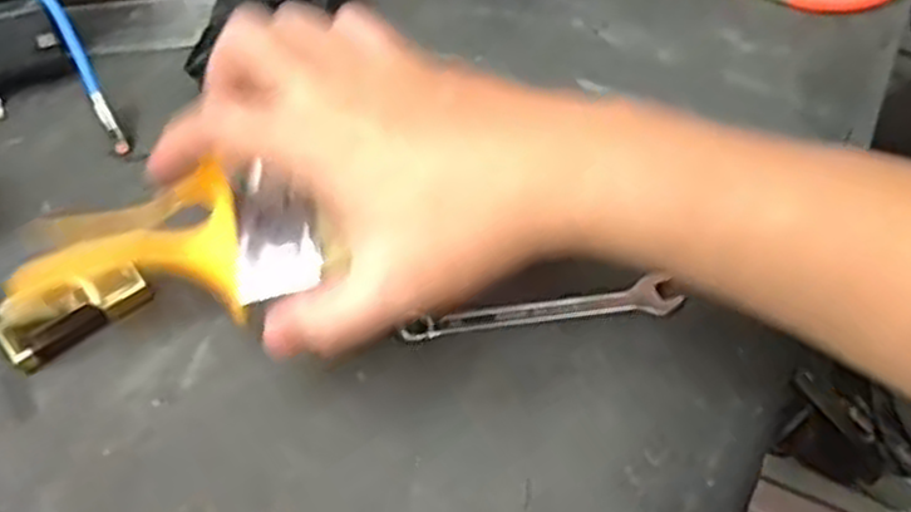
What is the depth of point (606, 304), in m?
0.44
